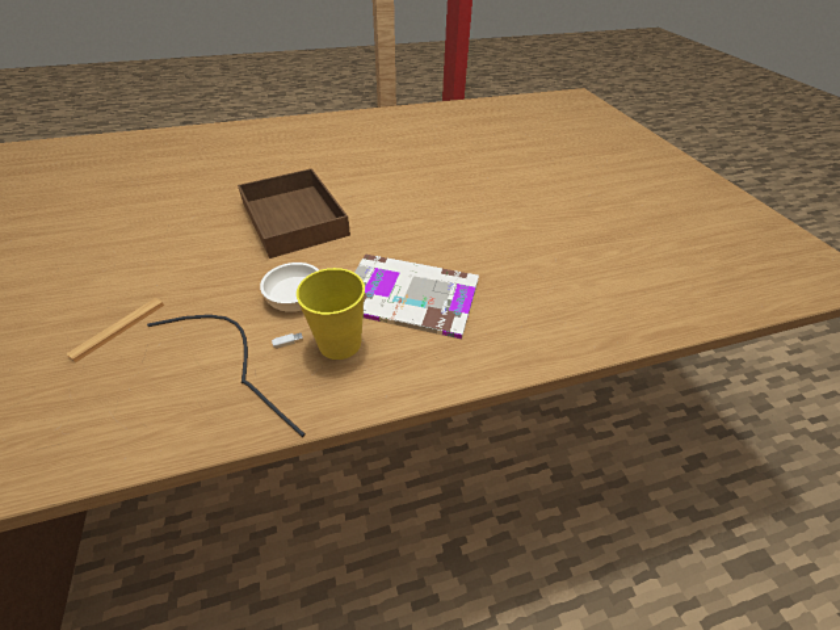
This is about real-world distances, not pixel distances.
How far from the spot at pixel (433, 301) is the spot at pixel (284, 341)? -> 24.0 centimeters
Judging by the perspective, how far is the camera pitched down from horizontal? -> 46°
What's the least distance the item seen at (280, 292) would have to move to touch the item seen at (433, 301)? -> 3.0 centimeters
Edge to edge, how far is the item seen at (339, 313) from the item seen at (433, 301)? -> 2.6 centimeters
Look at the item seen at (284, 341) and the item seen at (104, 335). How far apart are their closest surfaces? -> 20.9 centimeters
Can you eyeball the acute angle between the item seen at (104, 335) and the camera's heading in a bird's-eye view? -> 32°
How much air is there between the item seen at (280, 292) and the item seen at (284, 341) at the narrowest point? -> 4.5 centimeters
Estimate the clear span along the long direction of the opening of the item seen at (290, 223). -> 20.1 centimeters
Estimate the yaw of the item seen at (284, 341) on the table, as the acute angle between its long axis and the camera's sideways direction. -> 23°
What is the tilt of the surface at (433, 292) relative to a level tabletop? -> 0°
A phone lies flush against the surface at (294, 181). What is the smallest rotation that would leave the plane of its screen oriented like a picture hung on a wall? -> 1°
